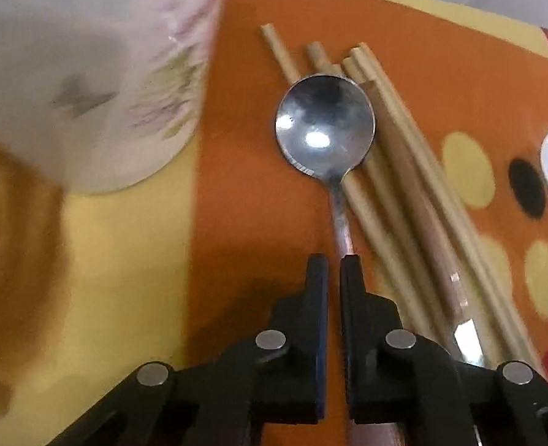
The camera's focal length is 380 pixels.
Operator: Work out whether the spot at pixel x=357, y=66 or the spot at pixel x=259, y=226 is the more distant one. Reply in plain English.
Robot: Farther: the spot at pixel x=357, y=66
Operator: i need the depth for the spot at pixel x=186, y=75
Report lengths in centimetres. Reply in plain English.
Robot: It's roughly 10.7 cm from the lens.
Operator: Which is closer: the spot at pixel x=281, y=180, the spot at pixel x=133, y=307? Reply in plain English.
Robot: The spot at pixel x=133, y=307.
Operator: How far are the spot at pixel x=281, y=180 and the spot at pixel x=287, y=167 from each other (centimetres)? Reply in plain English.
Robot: Looks like 0.6 cm.
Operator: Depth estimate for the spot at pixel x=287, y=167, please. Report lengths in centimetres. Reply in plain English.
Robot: Maybe 15.9 cm.
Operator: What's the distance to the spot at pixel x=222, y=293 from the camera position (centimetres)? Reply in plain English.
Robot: 14.0 cm, roughly.
